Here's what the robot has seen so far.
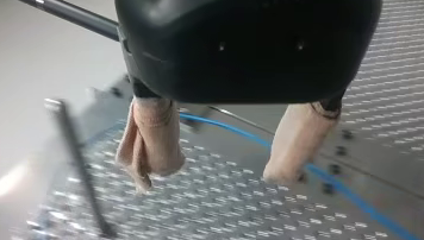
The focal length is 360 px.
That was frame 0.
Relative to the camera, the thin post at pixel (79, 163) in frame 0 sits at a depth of 25 cm.
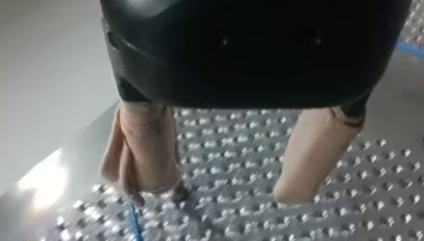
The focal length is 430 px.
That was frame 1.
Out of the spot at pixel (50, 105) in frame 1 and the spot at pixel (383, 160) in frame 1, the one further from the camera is the spot at pixel (50, 105) in frame 1.
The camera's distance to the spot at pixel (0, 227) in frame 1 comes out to 31 cm.
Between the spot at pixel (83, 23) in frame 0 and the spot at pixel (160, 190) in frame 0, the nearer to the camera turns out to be the spot at pixel (160, 190) in frame 0.
